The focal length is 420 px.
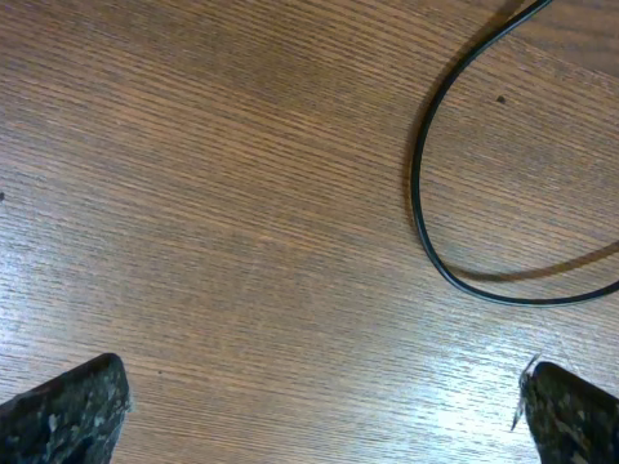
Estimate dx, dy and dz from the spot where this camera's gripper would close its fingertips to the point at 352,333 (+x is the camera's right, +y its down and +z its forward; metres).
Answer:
(0.014, 0.010, 0.085)

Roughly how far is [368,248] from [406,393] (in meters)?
0.07

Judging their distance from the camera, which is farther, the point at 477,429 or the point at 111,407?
the point at 477,429

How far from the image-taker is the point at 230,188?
0.531ft

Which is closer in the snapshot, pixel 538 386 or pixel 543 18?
pixel 538 386

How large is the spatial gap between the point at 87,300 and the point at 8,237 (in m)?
0.04

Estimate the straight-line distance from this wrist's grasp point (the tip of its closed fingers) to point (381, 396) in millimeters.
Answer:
106

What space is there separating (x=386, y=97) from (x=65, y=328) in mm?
156

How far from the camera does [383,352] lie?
18.3 centimetres

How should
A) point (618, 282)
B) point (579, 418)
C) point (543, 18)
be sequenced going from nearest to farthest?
point (579, 418) → point (543, 18) → point (618, 282)

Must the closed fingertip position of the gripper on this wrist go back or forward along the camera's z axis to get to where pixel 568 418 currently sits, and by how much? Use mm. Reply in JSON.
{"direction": "back", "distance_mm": 17}

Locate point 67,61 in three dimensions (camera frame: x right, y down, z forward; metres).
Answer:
(-0.083, -0.059, 0.148)

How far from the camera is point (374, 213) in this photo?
0.547 ft

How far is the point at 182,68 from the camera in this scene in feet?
0.49

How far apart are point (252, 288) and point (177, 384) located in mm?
55

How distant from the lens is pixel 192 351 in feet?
0.59

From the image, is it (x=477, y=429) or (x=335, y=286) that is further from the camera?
(x=477, y=429)

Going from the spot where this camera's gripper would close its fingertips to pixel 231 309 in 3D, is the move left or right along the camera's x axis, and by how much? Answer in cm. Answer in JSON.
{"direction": "left", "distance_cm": 3.7}

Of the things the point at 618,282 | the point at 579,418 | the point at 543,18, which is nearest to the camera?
the point at 579,418

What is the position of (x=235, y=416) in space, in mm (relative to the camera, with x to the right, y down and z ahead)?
(-33, 82, 188)

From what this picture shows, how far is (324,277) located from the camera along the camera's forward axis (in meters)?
0.17

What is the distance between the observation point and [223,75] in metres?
0.15

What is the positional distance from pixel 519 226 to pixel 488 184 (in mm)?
24

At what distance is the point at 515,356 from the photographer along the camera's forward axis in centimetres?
18.7

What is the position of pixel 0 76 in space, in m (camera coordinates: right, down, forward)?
(-0.105, -0.053, 0.149)

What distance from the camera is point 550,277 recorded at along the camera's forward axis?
17.8 centimetres
